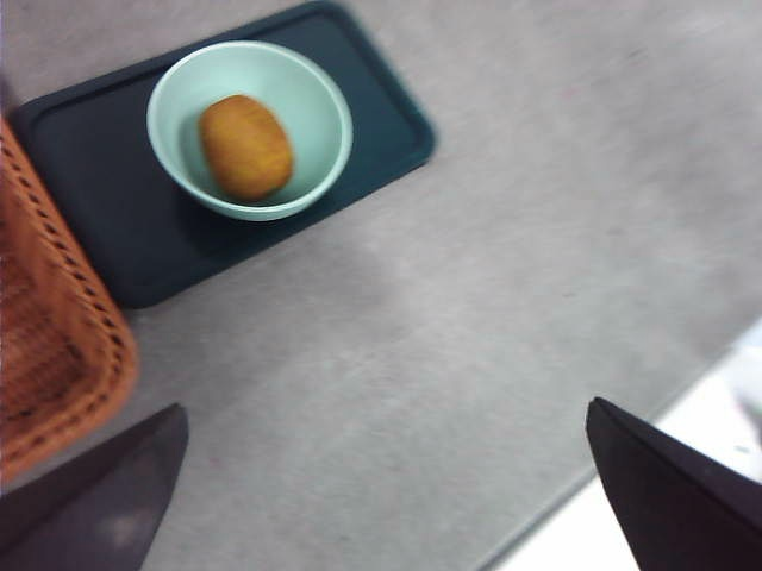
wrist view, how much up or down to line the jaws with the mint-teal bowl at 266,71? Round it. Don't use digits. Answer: up eight centimetres
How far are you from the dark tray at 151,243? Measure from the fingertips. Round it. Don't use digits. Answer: twenty-nine centimetres
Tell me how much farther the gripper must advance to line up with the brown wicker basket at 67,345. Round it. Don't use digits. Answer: eighteen centimetres
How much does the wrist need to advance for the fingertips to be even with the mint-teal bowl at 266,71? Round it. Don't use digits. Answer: thirty centimetres
